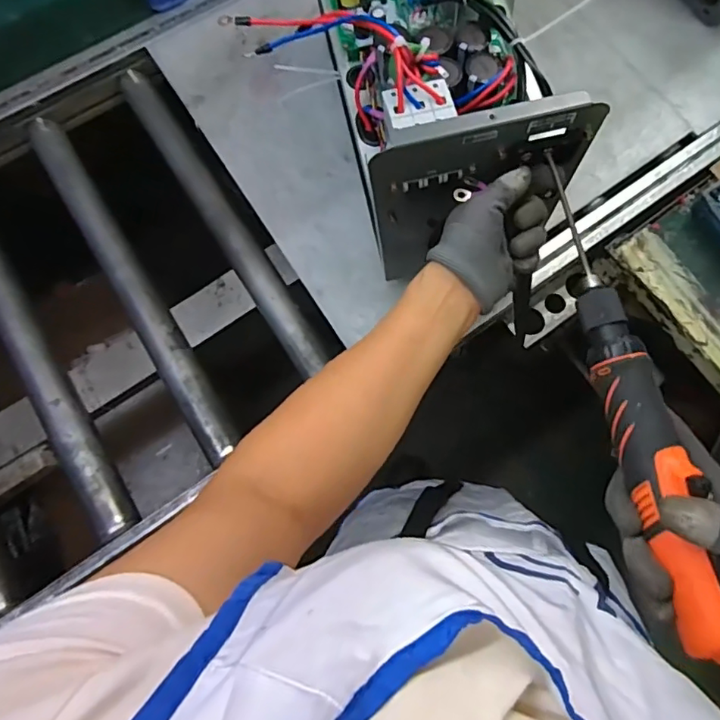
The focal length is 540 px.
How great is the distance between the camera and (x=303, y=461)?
375mm

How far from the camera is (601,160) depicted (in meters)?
0.71

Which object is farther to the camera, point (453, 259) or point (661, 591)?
point (453, 259)

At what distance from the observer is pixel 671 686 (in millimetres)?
240

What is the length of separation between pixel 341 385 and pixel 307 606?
17.7cm

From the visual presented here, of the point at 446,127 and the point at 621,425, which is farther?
the point at 446,127

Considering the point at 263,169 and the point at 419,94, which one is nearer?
the point at 419,94

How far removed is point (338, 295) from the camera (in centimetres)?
70.4

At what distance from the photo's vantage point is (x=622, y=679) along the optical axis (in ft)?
0.77

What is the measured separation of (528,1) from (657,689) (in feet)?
2.89

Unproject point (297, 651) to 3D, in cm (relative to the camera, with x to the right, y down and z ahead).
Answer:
(-1.9, 10.0, 21.2)

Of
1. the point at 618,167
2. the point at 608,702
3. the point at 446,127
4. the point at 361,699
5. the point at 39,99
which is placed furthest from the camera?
the point at 39,99

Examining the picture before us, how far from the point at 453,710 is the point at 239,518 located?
172mm

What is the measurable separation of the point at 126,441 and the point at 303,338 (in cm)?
72.6

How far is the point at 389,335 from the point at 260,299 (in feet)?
1.25

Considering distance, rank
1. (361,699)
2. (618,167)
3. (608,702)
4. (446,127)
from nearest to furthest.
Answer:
(361,699), (608,702), (446,127), (618,167)

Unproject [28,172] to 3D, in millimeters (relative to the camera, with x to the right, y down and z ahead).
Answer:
(-554, -328, 955)

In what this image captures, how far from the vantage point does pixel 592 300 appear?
37.4 centimetres

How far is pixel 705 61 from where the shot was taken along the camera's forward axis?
2.313 ft

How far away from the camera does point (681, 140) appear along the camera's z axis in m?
0.70

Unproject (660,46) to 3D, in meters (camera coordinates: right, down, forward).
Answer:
(0.464, -0.485, 0.716)

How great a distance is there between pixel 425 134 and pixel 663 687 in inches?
13.93

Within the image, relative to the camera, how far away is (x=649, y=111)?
714 mm
